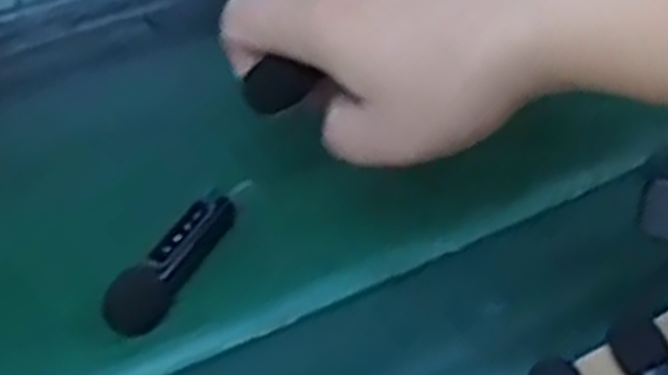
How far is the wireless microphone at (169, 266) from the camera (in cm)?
40.9
